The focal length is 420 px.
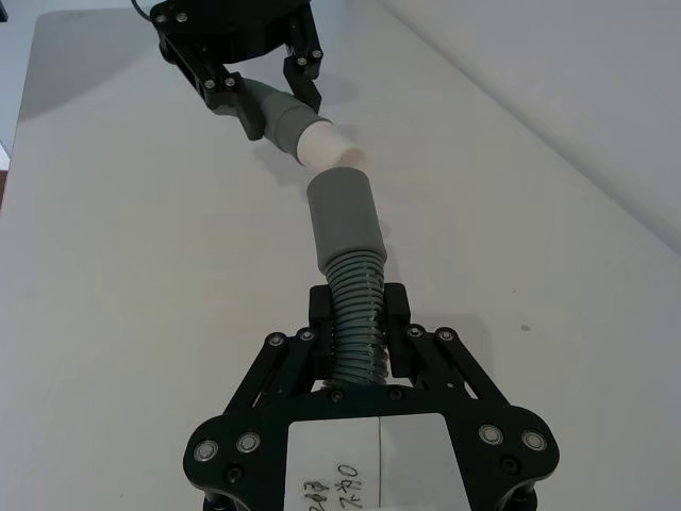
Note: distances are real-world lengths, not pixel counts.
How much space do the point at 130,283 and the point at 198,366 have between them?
8.2 centimetres

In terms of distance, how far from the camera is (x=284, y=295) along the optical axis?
0.270 metres

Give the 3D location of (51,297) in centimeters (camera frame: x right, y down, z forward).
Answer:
(-19.0, 2.8, 27.1)

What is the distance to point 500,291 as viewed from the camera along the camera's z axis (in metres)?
0.279

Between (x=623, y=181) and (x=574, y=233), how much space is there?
3.33 inches

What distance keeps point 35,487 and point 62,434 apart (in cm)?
2.4

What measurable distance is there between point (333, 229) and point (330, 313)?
0.035 meters

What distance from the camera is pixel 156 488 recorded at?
196 millimetres

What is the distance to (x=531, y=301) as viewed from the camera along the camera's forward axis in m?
0.273

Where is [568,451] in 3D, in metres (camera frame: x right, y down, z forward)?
(0.115, 0.100, 0.211)

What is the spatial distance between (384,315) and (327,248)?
35 millimetres

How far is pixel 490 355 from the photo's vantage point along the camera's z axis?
9.80 inches

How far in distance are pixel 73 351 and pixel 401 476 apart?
23.1 centimetres

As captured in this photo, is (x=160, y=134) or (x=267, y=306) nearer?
(x=267, y=306)

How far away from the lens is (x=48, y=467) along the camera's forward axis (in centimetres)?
20.3

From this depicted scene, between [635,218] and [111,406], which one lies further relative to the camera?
[635,218]

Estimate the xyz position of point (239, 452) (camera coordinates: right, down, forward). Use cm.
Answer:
(-2.5, 4.8, 10.0)

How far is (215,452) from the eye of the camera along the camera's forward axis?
101 mm

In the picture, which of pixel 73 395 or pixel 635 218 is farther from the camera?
pixel 635 218

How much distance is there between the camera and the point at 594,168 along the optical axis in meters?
0.362

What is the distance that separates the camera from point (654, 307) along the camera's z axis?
10.57 inches
